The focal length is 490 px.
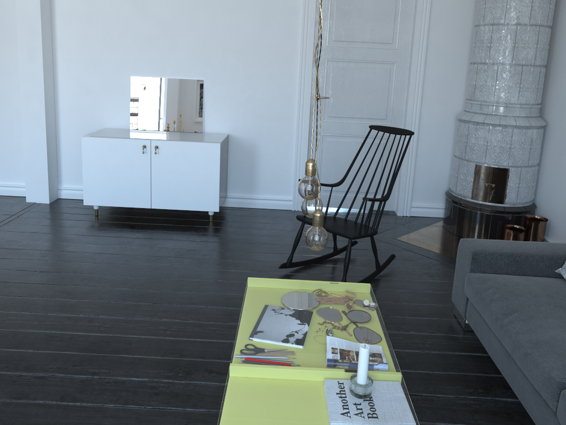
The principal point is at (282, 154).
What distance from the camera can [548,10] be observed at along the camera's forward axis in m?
3.88

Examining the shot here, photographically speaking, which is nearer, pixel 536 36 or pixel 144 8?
pixel 536 36

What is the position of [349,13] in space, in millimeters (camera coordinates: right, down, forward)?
(622, -1314, 4546)

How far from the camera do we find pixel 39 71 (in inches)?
175

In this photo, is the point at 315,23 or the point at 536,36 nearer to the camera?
the point at 536,36

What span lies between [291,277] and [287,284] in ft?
22.4

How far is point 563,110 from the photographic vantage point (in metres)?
3.89

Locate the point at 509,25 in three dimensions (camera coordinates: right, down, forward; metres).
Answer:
(1.81, -1.03, 3.90)

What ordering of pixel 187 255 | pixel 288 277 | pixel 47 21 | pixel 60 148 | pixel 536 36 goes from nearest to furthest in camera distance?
pixel 288 277 → pixel 187 255 → pixel 536 36 → pixel 47 21 → pixel 60 148

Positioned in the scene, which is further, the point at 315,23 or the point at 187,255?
the point at 315,23

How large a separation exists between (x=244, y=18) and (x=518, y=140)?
8.58 ft

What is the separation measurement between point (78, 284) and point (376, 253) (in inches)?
77.4

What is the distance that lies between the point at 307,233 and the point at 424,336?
1.53 meters

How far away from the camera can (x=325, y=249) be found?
3.85 metres

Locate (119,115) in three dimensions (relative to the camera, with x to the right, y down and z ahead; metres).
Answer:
(-1.59, -0.37, 4.72)

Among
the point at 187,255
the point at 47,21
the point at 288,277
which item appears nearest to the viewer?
the point at 288,277

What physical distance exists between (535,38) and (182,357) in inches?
138

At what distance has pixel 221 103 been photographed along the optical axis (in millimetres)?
4676

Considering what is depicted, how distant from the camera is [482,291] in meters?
2.47

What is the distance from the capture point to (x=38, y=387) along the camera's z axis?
6.99 feet

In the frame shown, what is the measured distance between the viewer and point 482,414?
2.09 m

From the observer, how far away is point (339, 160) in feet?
15.8

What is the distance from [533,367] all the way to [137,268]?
2.47 m
